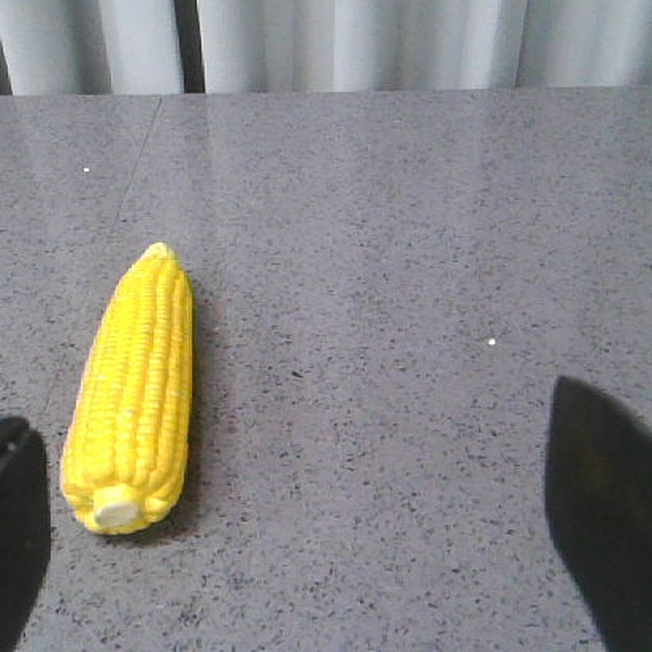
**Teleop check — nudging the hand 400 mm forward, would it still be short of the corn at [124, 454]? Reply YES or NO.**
NO

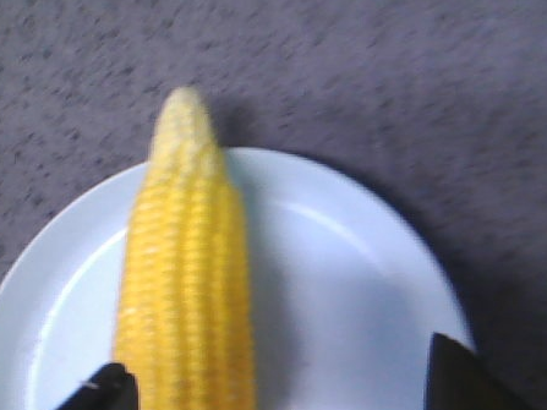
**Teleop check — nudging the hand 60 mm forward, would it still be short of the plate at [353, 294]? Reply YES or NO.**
YES

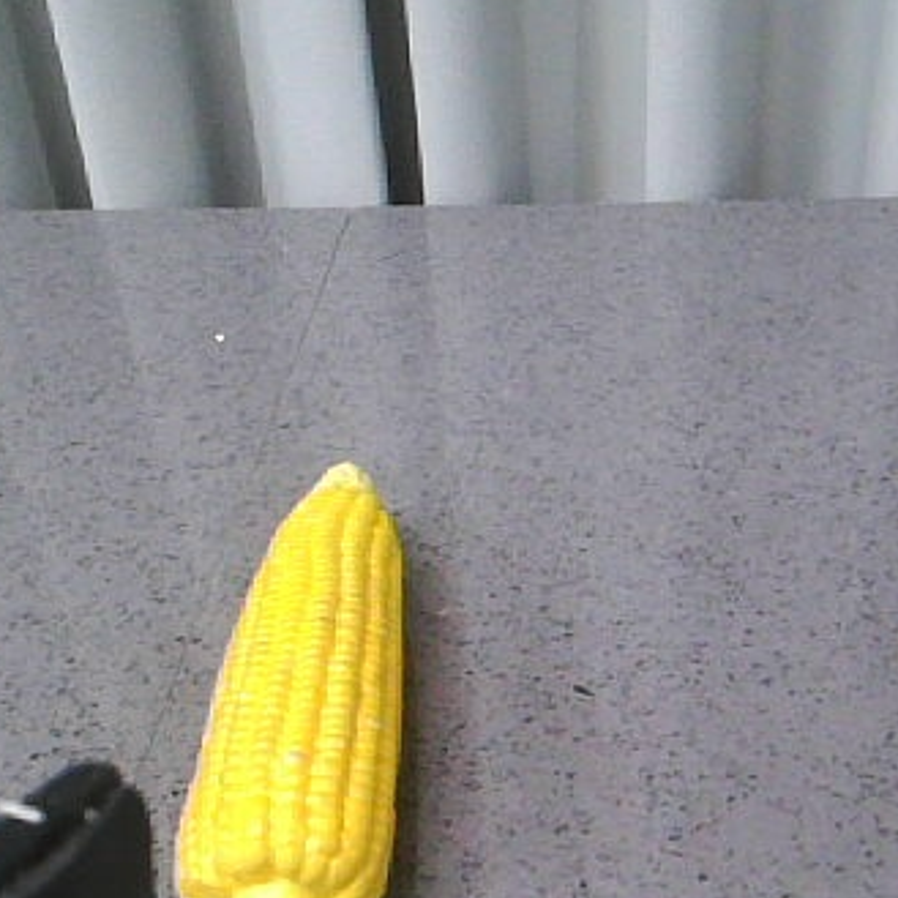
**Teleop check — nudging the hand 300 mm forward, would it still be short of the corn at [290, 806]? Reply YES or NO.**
NO

